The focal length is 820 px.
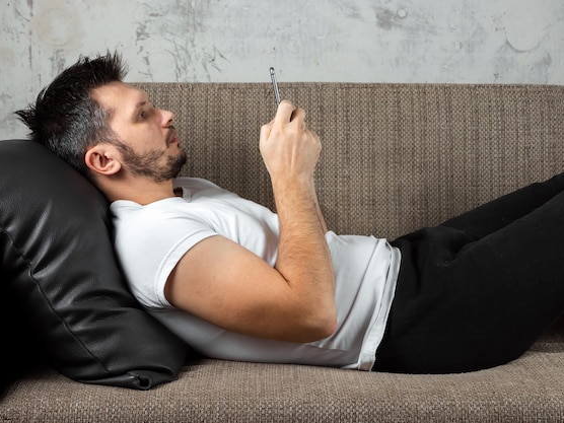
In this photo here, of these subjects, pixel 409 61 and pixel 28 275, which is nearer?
pixel 28 275

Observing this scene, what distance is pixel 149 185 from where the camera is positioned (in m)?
1.66

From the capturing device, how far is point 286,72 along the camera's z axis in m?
2.44

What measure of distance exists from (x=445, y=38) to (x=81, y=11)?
108cm

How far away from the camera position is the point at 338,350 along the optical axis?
1543mm

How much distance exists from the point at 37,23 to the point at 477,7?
1.30m

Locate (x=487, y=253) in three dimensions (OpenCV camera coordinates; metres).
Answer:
(0.39, 0.08, 1.55)

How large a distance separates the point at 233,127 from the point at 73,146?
48 cm

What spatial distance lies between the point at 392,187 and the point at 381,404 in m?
0.79

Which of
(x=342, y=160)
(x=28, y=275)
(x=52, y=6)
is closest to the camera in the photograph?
(x=28, y=275)

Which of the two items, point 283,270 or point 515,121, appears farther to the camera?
point 515,121

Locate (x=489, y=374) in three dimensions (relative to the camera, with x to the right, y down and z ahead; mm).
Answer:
(364, 286, 1440)

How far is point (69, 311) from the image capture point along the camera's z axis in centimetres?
136

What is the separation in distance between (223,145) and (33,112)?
474 mm

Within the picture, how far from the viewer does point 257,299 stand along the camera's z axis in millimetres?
1349

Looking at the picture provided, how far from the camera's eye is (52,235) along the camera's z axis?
137 cm

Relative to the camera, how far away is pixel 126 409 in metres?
1.28

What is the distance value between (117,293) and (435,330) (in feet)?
1.90

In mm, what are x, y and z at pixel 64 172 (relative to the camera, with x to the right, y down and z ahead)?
(-398, -71, 1490)

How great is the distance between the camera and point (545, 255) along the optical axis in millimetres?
1522

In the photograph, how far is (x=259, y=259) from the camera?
139 cm

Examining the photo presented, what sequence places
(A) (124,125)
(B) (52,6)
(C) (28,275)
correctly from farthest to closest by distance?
(B) (52,6), (A) (124,125), (C) (28,275)

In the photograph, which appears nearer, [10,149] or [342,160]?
[10,149]
